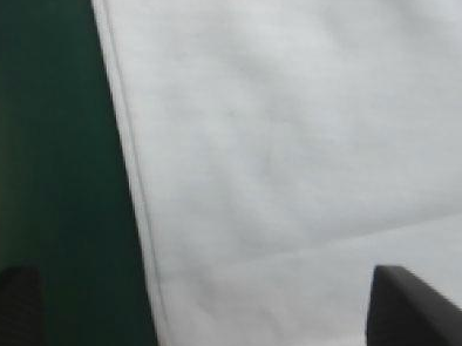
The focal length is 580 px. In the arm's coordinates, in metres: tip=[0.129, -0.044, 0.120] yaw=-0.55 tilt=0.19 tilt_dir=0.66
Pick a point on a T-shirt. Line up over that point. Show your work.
T-shirt: pixel (350, 113)
Going straight down, the gripper lands at: (197, 233)
Gap right in the image ≈ 0.047 m
Gap up in the image ≈ 0.033 m
Image right, in the arm's axes = (cos(yaw), sin(yaw)) = (cos(-0.55), sin(-0.55)) = (0.853, -0.523)
Image up, in the arm's axes = (-sin(yaw), cos(yaw)) = (0.523, 0.853)
Move = gap right × image right + gap up × image up = 0.047 × (0.853, -0.523) + 0.033 × (0.523, 0.853) = (0.057, 0.004) m
New position = tip + move = (0.129, -0.044) + (0.057, 0.004) = (0.186, -0.040) m
Length of the move = √(0.057² + 0.004²) = 0.057 m
Already lined up (within 0.02 m)? 0.057 ≥ 0.02, so no
